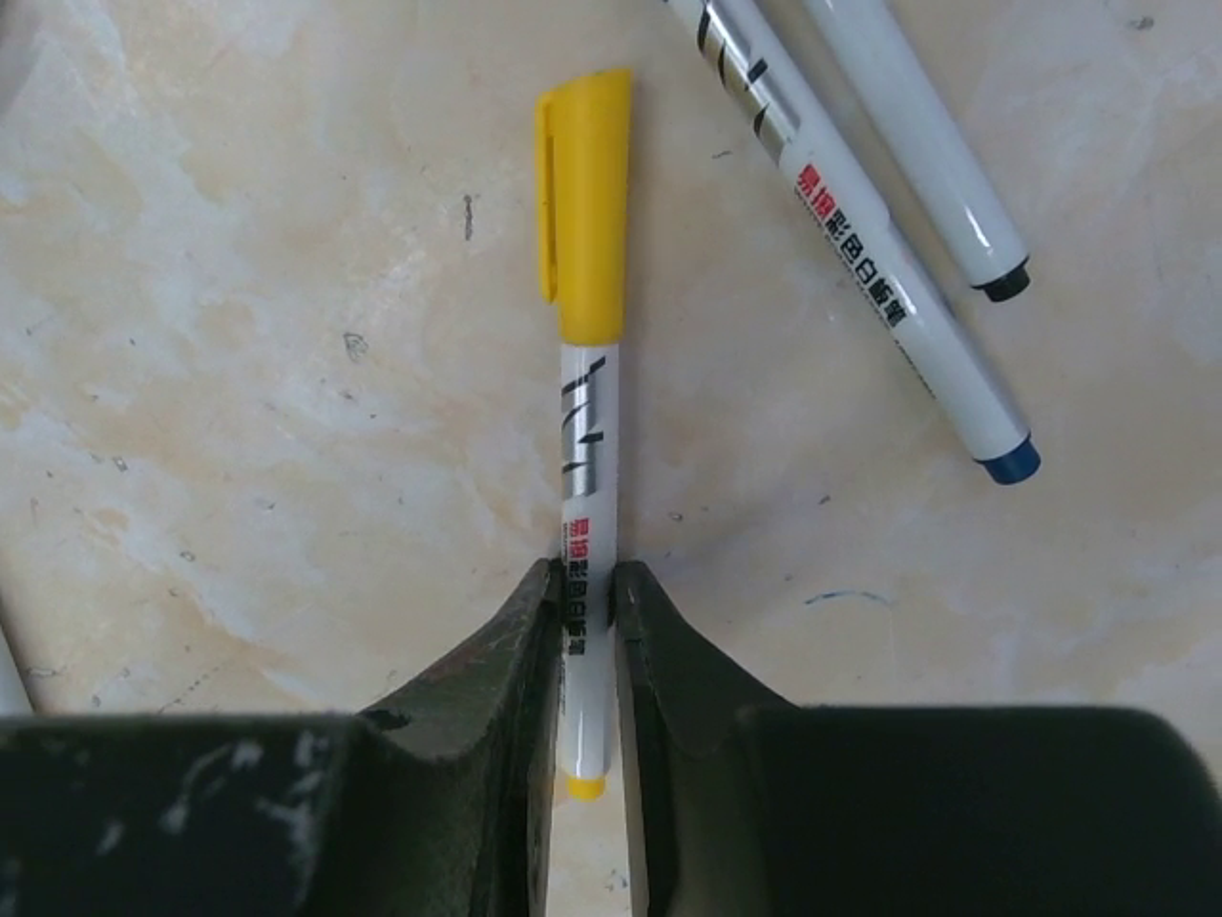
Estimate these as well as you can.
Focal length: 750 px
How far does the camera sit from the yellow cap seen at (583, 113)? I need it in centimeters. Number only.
11.0

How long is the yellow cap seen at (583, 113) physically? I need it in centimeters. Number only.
4.0

